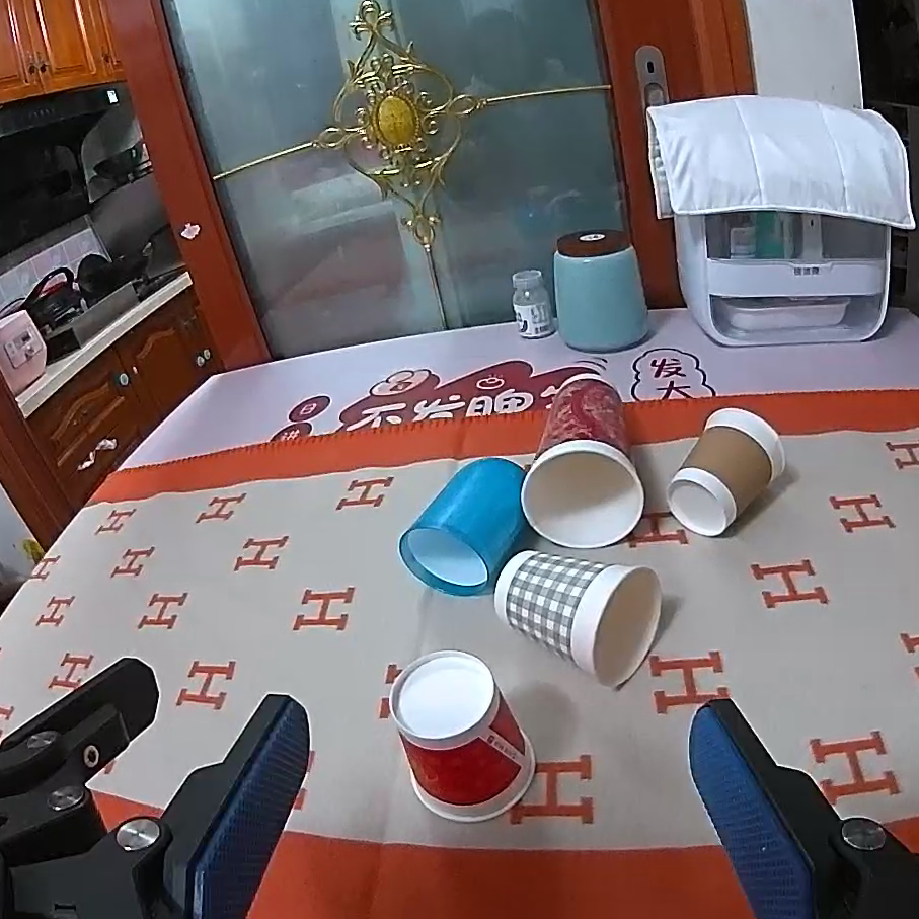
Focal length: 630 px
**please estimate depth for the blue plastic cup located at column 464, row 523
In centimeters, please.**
Around 45.2 centimeters.

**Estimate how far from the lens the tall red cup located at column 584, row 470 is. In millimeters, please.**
Around 464 millimeters.

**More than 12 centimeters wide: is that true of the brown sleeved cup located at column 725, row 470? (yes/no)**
No.

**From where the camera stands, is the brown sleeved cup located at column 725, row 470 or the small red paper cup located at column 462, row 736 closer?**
The small red paper cup.

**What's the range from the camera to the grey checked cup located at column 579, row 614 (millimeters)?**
Around 359 millimeters.

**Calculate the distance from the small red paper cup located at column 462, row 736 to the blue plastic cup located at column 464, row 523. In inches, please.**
Around 7.5 inches.

